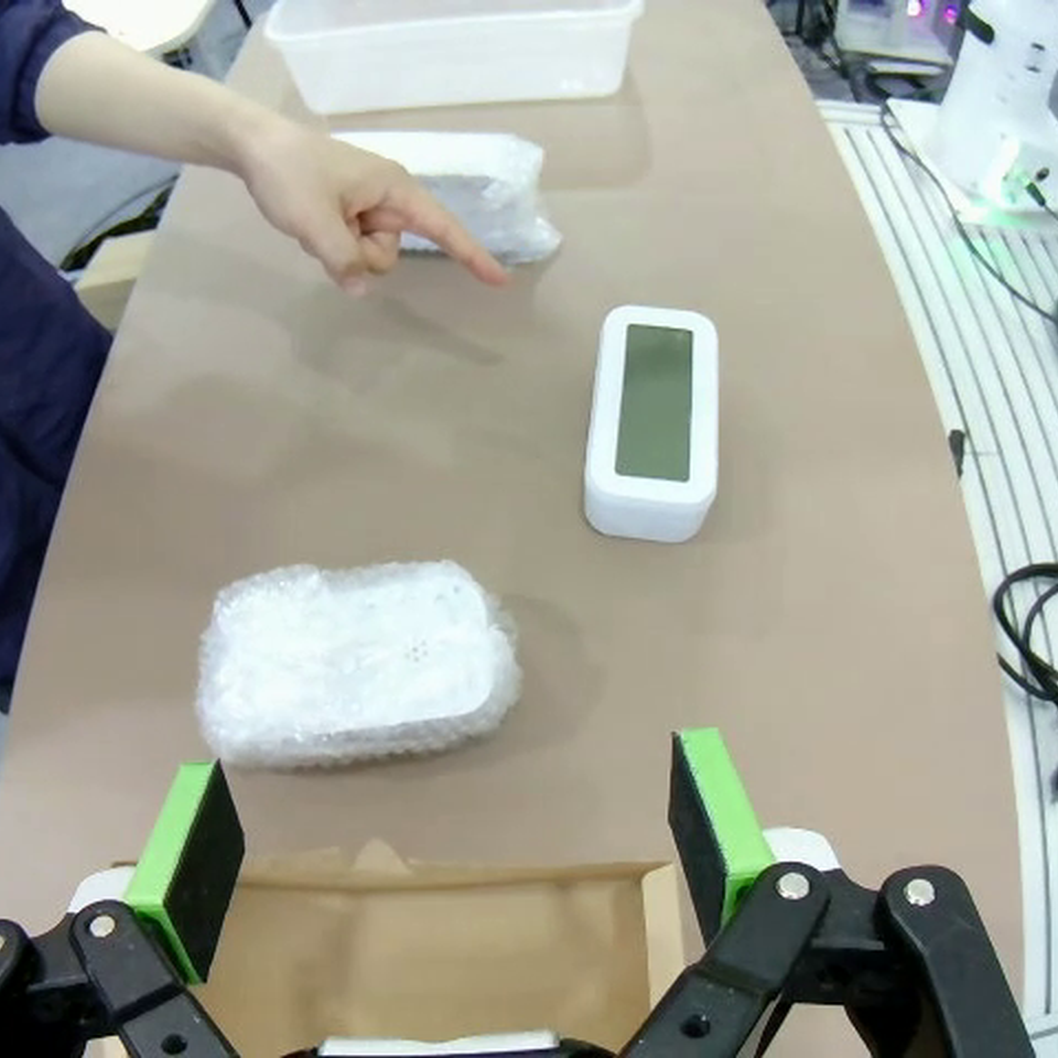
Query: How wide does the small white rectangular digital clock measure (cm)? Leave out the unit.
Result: 7.0
